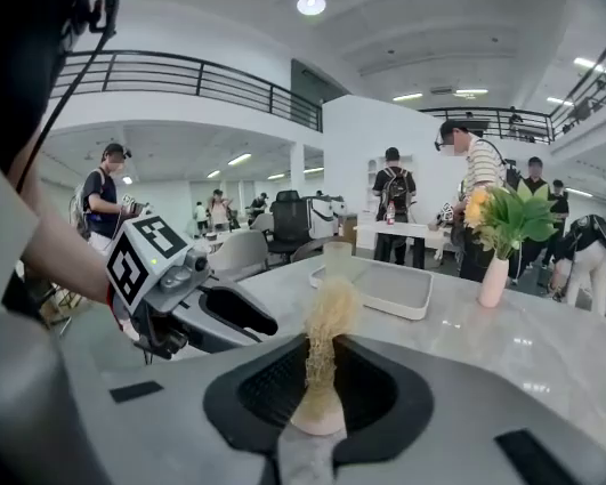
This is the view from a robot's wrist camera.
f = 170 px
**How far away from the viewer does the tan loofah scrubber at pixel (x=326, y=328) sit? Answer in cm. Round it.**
approx. 10 centimetres

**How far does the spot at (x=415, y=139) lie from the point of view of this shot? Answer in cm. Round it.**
approx. 259 centimetres

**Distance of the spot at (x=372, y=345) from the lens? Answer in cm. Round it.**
approx. 8 centimetres

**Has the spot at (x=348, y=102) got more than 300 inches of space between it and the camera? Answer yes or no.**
no

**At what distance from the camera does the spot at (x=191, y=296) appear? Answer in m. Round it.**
approx. 0.17 metres

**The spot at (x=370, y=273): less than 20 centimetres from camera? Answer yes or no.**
no

